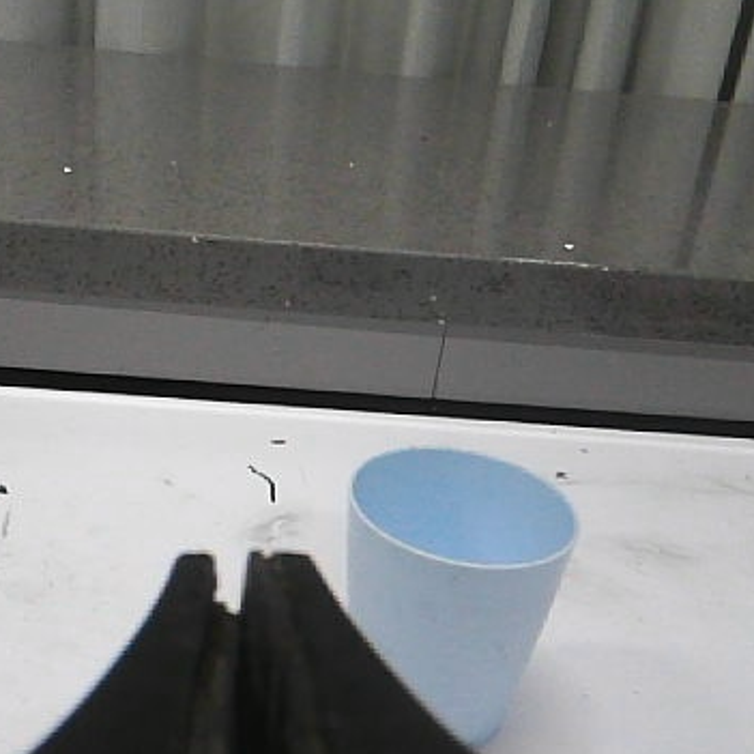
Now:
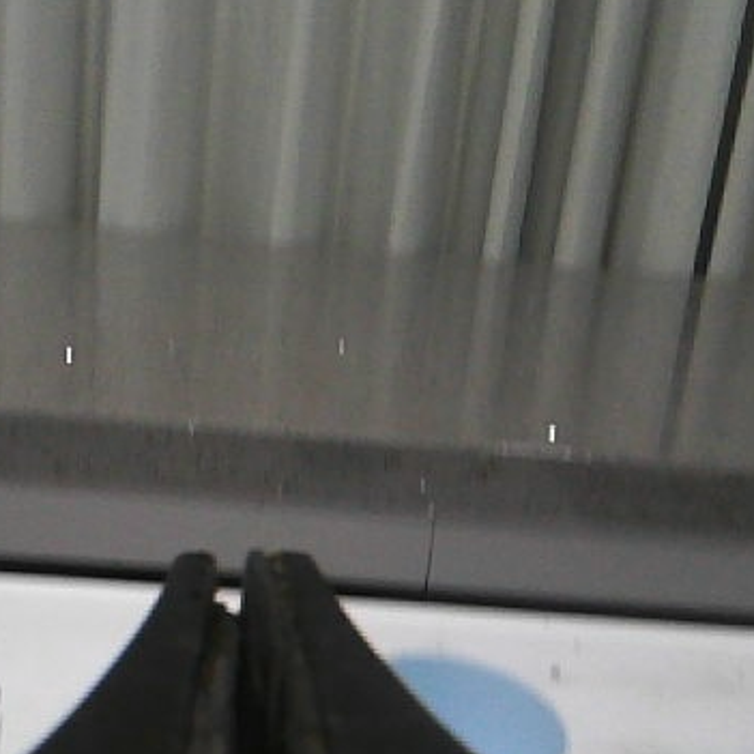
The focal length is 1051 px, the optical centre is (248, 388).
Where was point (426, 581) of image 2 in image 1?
[433, 389]
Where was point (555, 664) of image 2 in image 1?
[561, 467]
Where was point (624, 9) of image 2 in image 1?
out of view
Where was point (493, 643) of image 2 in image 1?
[499, 454]
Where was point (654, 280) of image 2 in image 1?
[677, 104]
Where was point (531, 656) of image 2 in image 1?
[538, 457]
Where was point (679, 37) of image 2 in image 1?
out of view
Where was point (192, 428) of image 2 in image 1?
[195, 237]
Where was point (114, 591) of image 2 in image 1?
[118, 397]
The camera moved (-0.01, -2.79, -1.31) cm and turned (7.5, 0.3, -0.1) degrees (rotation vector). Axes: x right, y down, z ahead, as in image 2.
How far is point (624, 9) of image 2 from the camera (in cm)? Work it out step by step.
Match in image 1: out of view, so can't triangulate
Estimated depth ≈ 107.2 cm
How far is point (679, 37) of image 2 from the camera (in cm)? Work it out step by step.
Match in image 1: out of view, so can't triangulate
Estimated depth ≈ 109.5 cm
